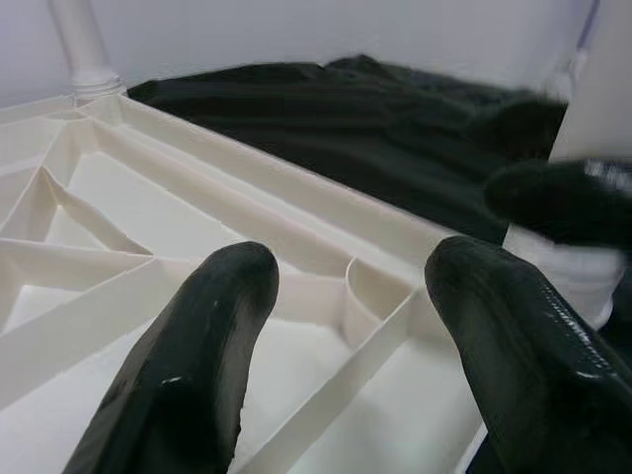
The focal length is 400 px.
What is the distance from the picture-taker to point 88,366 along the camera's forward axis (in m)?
0.157

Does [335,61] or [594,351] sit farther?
[335,61]

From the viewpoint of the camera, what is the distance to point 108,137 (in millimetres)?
310

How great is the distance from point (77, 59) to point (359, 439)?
442 millimetres

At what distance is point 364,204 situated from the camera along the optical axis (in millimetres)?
214

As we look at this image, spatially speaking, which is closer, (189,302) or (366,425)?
(189,302)

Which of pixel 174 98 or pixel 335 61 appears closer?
pixel 174 98

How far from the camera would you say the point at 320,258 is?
207 mm

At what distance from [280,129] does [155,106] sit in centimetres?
13.7

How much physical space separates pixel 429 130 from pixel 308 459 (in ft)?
1.086

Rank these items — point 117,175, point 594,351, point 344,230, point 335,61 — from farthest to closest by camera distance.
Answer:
point 335,61 → point 117,175 → point 344,230 → point 594,351

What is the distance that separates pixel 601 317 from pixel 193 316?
0.178 meters

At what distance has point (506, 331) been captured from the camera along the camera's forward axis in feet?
0.215

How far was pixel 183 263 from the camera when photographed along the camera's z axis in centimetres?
17.0

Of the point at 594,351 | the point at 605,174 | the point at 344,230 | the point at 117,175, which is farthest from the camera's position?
the point at 117,175

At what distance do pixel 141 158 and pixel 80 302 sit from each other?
0.170 m

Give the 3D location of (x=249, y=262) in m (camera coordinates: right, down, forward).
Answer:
(-0.015, 0.006, 0.085)

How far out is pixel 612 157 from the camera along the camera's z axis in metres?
0.133

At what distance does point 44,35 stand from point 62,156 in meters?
0.182

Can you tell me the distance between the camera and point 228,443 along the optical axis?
0.216ft

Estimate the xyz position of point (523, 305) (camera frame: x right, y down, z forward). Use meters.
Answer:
(0.033, 0.012, 0.064)

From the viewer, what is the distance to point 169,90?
44.0cm

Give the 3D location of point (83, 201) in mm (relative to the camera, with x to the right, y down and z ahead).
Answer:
(-144, -20, 240)
